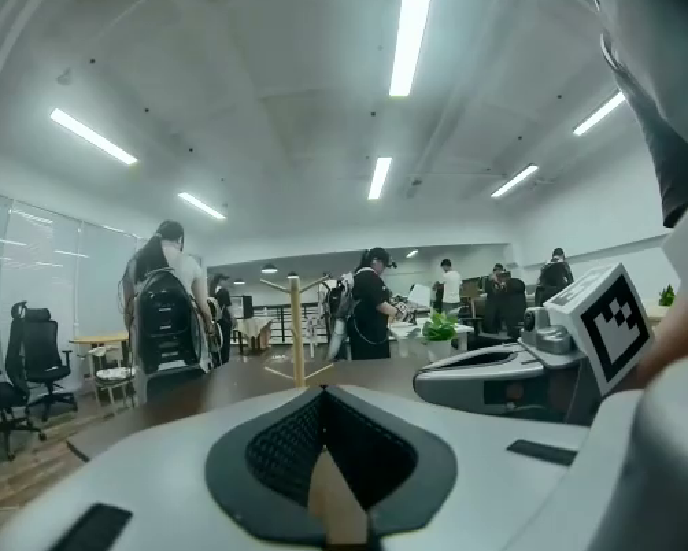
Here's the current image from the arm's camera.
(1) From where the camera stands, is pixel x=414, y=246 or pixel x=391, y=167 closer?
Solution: pixel x=391, y=167
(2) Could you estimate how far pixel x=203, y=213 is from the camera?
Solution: 14.7 ft
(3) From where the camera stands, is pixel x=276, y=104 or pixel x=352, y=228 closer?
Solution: pixel x=276, y=104
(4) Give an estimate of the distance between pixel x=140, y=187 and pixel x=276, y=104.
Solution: 9.4 ft
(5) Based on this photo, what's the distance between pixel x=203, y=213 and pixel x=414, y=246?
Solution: 17.8 ft
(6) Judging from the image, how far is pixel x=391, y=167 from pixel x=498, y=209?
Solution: 11.2 ft
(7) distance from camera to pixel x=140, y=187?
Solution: 8.5 ft
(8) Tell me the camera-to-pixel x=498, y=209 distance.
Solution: 16.4 ft
